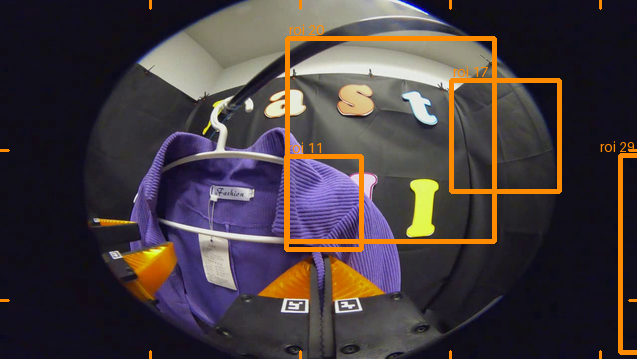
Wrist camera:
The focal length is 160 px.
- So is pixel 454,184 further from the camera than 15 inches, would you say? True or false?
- True.
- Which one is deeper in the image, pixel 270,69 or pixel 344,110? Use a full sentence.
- Of the pair pixel 344,110 and pixel 270,69, the one farther out is pixel 344,110.
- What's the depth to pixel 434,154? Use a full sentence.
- The distance between the lens and pixel 434,154 is 25 inches.
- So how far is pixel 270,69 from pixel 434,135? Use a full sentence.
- Pixel 270,69 and pixel 434,135 sit about 34 inches from each other.
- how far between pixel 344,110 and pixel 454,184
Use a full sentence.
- distance from pixel 344,110 to pixel 454,184 is roughly 27 inches
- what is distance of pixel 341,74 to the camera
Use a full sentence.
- Pixel 341,74 appears at a camera distance of 30 inches.
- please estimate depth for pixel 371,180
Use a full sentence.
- Relative to the camera, pixel 371,180 sits at a depth of 25 inches.
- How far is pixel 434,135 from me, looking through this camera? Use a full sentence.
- Looking through the camera, pixel 434,135 is about 25 inches away.
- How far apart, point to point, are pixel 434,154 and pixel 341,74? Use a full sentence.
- Pixel 434,154 and pixel 341,74 sit about 29 inches from each other.
